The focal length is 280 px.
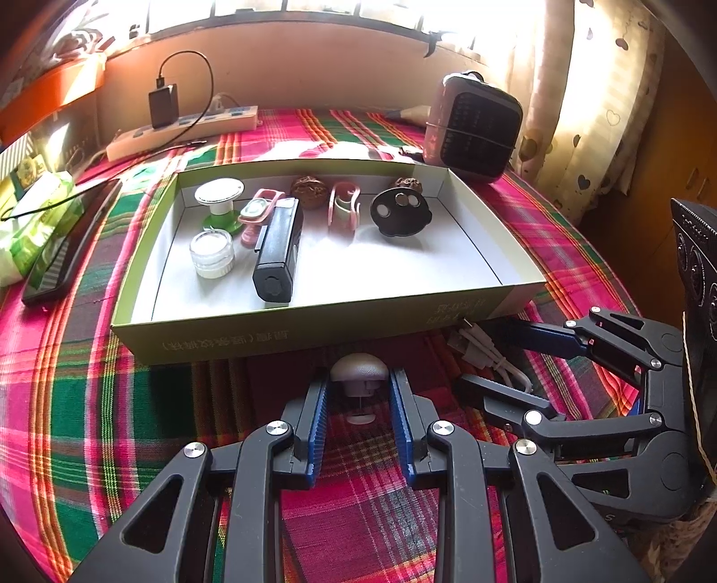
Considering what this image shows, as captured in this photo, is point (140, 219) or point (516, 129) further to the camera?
point (516, 129)

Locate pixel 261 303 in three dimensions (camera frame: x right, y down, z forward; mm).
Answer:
(-52, -1, 145)

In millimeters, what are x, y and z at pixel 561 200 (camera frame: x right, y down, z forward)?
(675, -346, 686)

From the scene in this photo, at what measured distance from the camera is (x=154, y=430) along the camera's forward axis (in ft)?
0.308

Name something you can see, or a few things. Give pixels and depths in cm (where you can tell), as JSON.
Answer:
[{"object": "charger", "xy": [163, 106], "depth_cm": 24.6}, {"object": "black disc", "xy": [400, 210], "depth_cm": 19.6}, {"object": "phone", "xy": [67, 247]}]

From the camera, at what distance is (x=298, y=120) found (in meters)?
0.372

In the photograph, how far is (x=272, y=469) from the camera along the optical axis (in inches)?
2.50

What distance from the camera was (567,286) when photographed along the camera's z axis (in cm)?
21.6

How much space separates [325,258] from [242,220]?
5.9cm

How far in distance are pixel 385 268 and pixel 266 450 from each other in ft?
0.443

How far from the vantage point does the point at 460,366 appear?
144 millimetres

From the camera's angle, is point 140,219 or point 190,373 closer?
point 190,373

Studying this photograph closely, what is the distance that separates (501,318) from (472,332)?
0.042 m

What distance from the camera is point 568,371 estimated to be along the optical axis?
154 millimetres

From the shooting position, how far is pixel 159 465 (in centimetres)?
8.5

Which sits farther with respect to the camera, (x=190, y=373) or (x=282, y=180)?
(x=282, y=180)

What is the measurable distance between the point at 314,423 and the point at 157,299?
0.399 ft

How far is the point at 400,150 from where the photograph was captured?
335 millimetres
